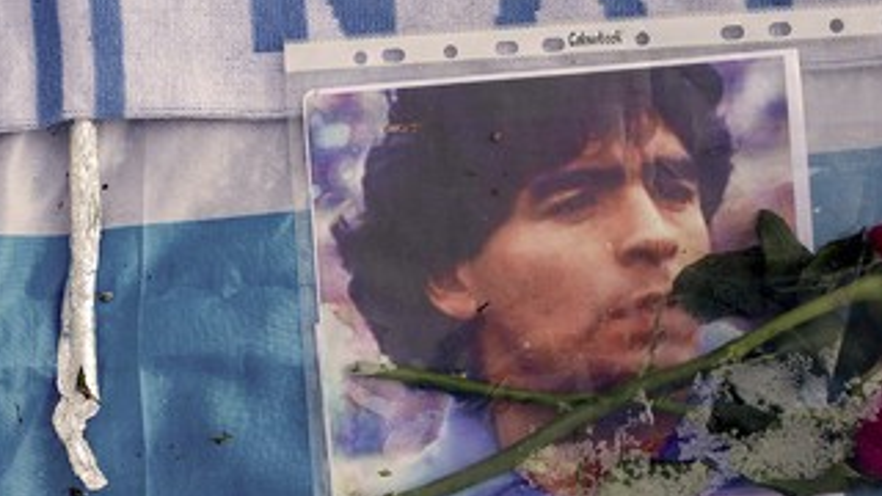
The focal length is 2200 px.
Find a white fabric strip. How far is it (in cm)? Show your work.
Position in the image: (81, 310)
Opposite edges: (78, 480), (86, 119)
Apparent size = sqrt((86 - 78)**2 + (480 - 119)**2) = 361 px
Physical size ~ 14.6 cm
Distance from the camera = focal length * physical size / apparent size = 2200 * 14.6 / 361 = 89.0 cm
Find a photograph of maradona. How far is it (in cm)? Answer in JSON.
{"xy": [530, 285], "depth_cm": 88.8}
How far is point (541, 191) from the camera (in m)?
0.889
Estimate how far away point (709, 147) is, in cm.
88.8
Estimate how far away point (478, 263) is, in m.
0.889
